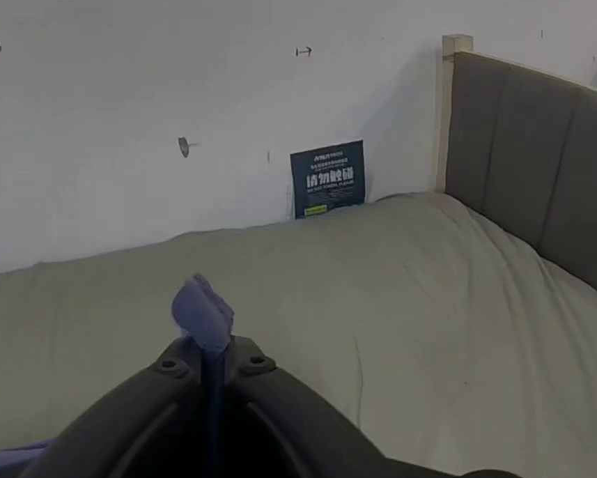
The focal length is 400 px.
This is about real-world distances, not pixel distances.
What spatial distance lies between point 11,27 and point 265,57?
50.6 cm

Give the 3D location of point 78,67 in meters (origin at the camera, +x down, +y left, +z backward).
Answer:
(-0.317, 0.406, -0.608)

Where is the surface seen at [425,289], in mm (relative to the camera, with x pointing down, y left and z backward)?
(84, -205, -621)

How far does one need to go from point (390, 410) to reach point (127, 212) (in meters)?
0.648

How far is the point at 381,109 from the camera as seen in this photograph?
2.817 feet

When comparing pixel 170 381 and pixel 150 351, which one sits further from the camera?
pixel 150 351

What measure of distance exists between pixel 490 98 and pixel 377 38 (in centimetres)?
27.0

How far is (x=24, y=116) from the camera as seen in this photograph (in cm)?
61.5

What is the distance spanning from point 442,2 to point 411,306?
0.667m

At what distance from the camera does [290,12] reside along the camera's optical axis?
68.5 centimetres

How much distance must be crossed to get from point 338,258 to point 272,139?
29.4cm

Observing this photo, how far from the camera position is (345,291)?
0.642 meters

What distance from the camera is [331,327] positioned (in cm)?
57.9

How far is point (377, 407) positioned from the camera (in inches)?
18.11

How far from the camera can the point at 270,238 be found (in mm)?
803

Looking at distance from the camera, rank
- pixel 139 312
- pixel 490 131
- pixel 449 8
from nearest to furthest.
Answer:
pixel 139 312 < pixel 490 131 < pixel 449 8

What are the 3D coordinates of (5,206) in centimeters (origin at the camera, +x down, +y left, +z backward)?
(-5.1, 63.0, -69.5)

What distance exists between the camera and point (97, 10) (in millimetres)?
566

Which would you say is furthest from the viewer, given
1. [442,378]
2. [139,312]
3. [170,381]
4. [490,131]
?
[490,131]

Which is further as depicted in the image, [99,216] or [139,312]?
[99,216]

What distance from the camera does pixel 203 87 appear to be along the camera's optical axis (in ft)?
2.335

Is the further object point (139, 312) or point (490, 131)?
point (490, 131)

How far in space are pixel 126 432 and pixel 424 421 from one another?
0.451 metres
